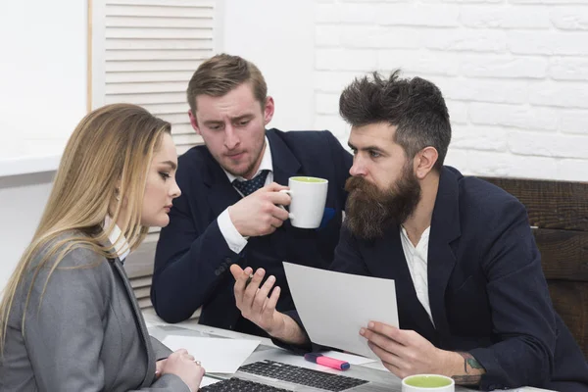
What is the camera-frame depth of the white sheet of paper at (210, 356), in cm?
217.2
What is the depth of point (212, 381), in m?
1.939
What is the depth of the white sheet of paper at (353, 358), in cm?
215.2
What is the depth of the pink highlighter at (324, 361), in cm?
208.6
